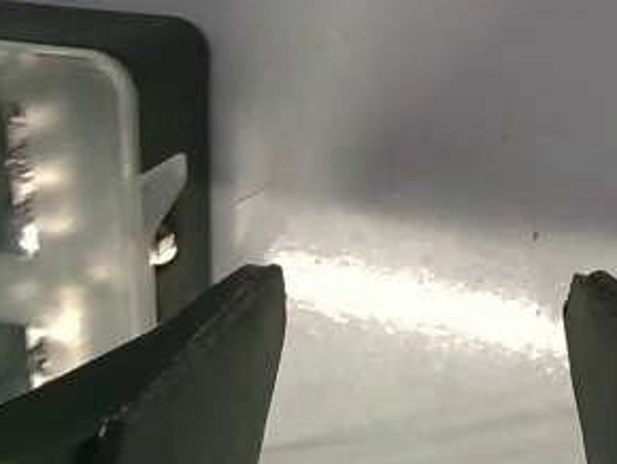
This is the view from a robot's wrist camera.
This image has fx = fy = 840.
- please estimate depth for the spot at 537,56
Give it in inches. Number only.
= 6.3
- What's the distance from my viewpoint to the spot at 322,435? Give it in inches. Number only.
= 8.0
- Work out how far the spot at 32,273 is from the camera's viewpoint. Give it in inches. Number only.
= 6.3
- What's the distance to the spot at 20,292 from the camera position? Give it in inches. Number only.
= 6.4
